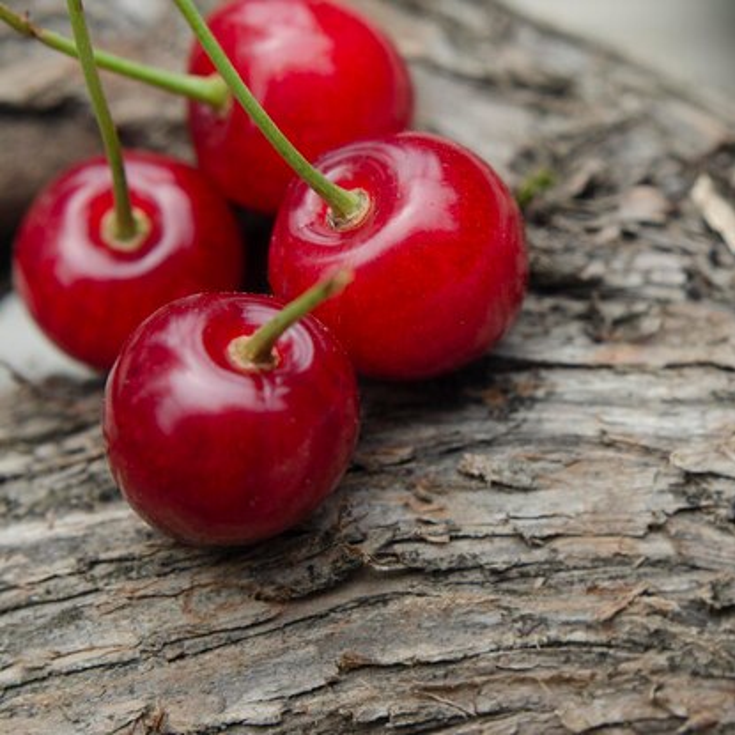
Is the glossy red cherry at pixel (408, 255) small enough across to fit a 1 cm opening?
No.
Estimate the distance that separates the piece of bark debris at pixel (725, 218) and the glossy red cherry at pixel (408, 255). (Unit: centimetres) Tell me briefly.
Somewhere around 4.8 cm.
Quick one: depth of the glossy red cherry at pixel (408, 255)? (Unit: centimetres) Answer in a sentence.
That's 16.3 cm.
